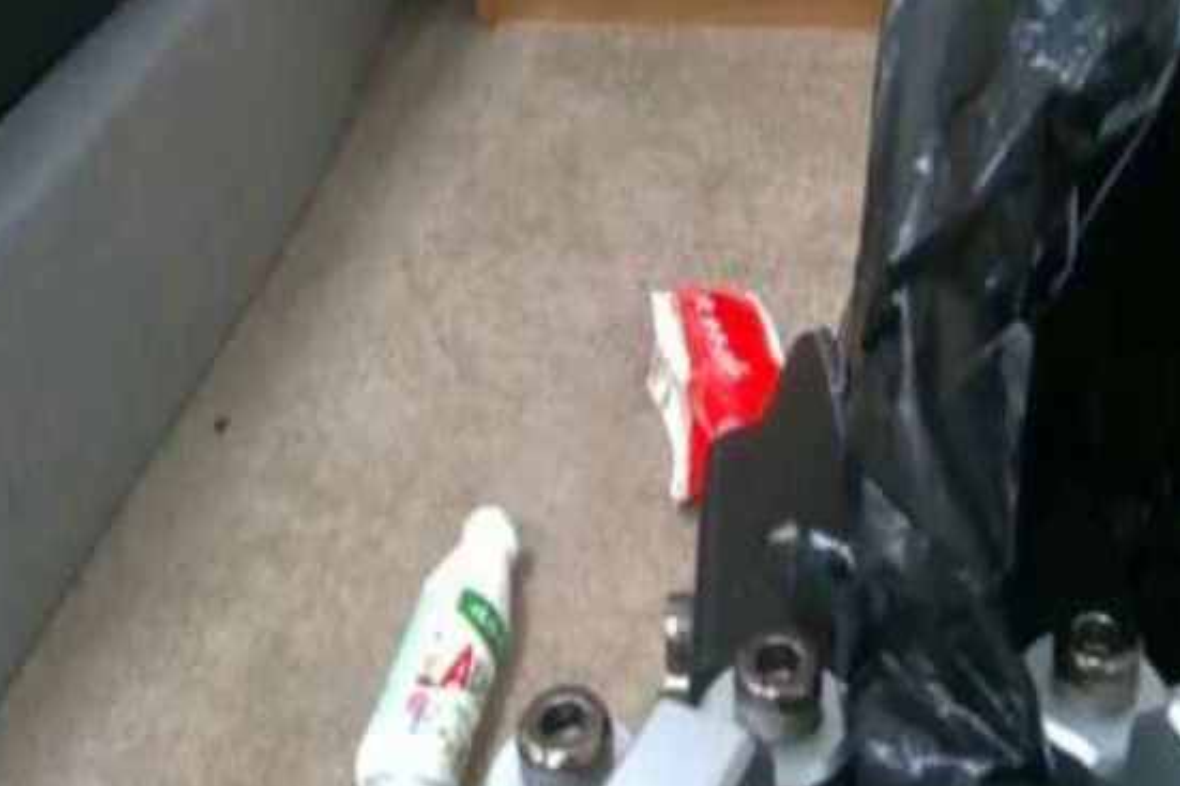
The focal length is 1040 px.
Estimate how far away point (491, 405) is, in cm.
67.9
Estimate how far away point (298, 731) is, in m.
0.541
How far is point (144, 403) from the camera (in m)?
0.647
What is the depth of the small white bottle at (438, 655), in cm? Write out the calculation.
Actual span ≈ 4.9 cm
Edge pixels: (398, 642), (495, 675)
Apparent span = √((495 − 398)² + (675 − 642)²) = 102 px
Depth = focal length × actual span / apparent span = 1040 × 4.9 / 102 = 50.0 cm
